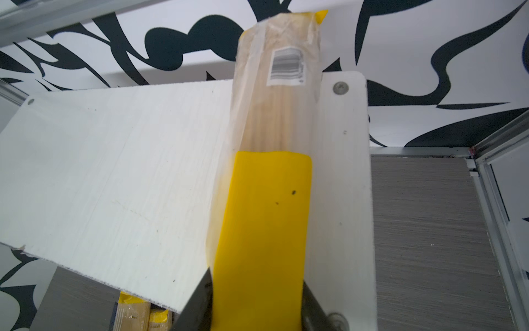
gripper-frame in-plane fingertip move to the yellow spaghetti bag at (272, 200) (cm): right by 0.9, up by 3.8
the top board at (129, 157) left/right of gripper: left
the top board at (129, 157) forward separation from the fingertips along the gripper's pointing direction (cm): 12.0
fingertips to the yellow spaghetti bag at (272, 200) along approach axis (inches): 0.2
